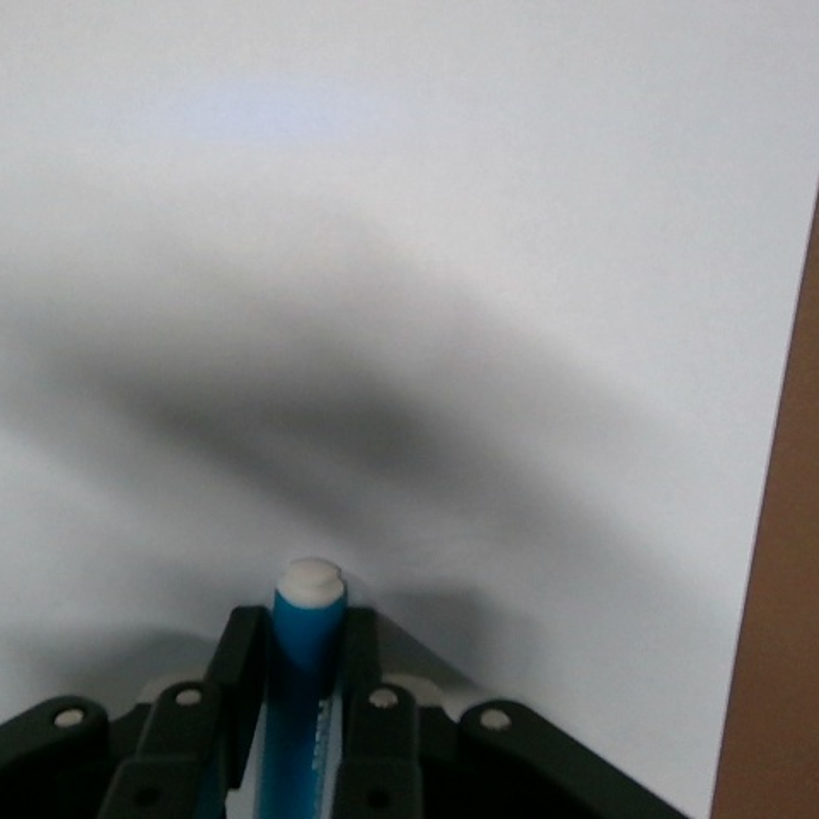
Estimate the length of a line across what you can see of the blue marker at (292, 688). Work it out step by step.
Actual size ≈ 1.4 cm
Edge pixels: (268, 686), (329, 693)
Apparent size = √((329 − 268)² + (693 − 686)²) = 61 px
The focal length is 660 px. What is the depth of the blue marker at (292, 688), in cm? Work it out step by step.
Distance from the camera = focal length × actual size / apparent size = 660 × 1.4 / 61 = 15.1 cm
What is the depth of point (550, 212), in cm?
14.2
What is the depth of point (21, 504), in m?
0.151
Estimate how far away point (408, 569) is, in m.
0.154
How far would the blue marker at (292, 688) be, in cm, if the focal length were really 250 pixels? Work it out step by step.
Distance from the camera = focal length × actual size / apparent size = 250 × 1.4 / 61 = 5.7 cm
